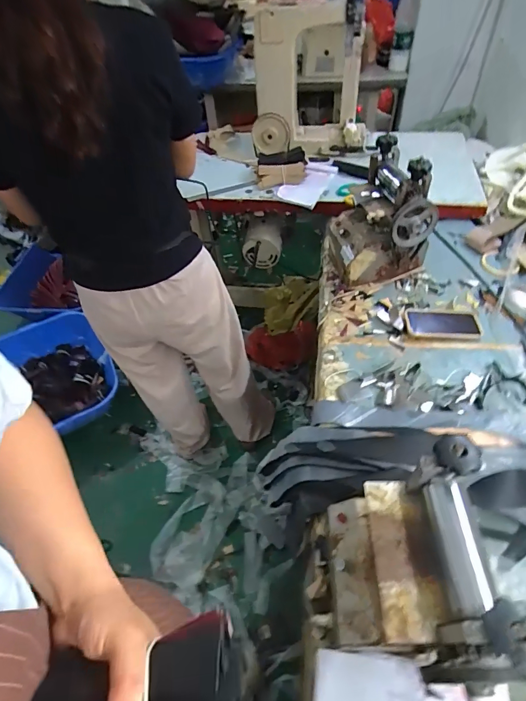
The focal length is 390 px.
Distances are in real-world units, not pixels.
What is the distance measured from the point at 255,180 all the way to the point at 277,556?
3.856 ft

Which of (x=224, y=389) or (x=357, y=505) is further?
(x=224, y=389)

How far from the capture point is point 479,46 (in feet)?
4.670

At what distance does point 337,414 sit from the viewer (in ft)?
2.549

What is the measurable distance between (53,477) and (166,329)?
21.99 inches

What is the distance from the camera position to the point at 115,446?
1.523 meters

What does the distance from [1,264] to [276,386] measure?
1537mm

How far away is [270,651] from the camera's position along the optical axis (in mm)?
1083

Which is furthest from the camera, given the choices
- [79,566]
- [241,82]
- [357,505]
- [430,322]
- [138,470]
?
[241,82]

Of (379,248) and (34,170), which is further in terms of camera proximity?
(379,248)

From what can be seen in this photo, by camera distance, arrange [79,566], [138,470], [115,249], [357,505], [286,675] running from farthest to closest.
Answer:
[138,470] → [286,675] → [115,249] → [357,505] → [79,566]

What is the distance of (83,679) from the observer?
26.6 centimetres

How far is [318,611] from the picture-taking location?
556mm

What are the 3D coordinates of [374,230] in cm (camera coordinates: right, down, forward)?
(26.2, -28.2, 92.4)

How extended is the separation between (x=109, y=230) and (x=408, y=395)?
63.4cm

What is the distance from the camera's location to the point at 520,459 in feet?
2.061

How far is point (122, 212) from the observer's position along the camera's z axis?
640 millimetres

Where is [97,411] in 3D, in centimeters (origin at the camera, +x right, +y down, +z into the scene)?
(-61.8, 22.9, 147.0)

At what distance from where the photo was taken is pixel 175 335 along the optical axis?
0.915 metres

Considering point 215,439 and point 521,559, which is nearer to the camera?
point 521,559

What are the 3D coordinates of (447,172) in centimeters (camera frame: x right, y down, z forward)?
(60.4, -58.4, 128.8)

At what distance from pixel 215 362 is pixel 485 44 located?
1502mm

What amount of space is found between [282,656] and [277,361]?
1.069 m
